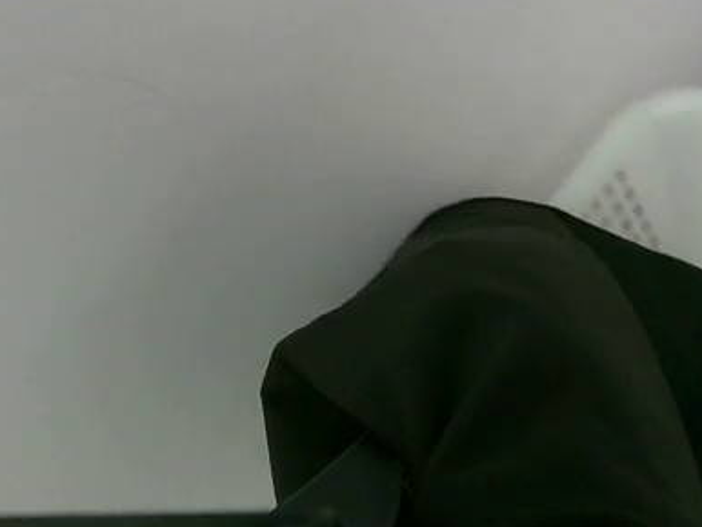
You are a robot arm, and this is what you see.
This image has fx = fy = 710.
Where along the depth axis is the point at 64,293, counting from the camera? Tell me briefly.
Depth: 23.2 cm.

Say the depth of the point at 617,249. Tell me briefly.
About 31.4 cm from the camera.

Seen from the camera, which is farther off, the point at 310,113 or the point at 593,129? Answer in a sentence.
The point at 593,129 is deeper.

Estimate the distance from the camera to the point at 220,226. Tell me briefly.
25.7 cm from the camera.

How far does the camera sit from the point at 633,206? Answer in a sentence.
I'd estimate 35.8 cm.

